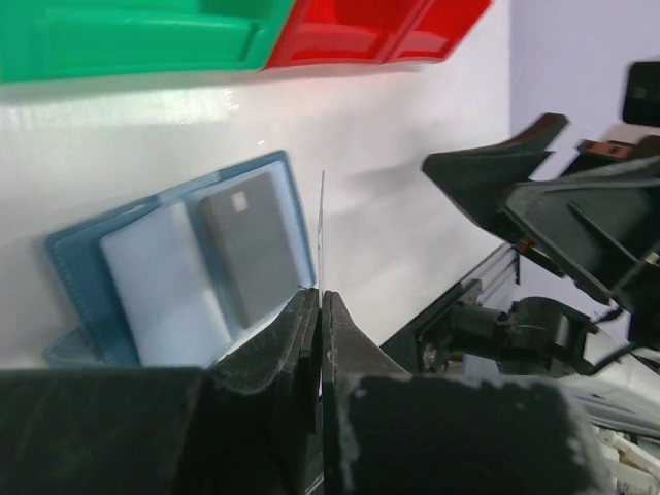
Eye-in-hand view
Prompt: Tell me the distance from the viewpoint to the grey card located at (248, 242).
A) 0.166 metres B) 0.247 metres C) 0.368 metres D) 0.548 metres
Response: B

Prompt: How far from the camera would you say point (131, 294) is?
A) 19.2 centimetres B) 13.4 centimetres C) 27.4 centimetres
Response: A

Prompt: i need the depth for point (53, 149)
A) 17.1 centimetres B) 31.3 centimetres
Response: A

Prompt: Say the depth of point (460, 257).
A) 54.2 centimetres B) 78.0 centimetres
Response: A

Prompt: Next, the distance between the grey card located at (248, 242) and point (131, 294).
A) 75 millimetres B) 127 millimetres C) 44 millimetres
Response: A

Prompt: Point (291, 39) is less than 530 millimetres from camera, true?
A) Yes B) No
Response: A

